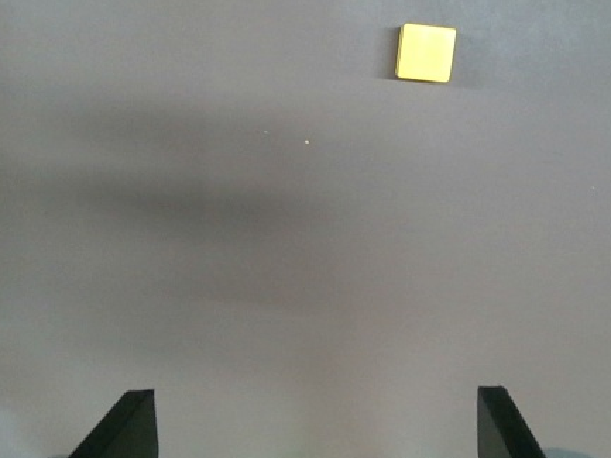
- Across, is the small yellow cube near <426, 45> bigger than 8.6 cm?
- No.
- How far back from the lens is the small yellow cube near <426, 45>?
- It's roughly 50.9 cm from the lens.
